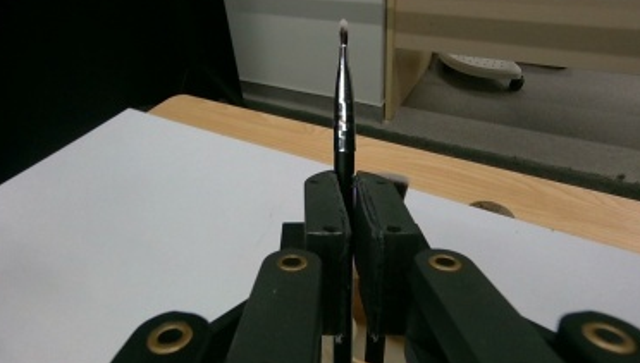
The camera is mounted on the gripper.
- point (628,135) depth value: 1421 millimeters
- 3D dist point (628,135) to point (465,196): 1440 millimeters
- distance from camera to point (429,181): 432 millimeters
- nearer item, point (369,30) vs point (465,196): Point (465,196)
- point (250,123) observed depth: 565 millimeters
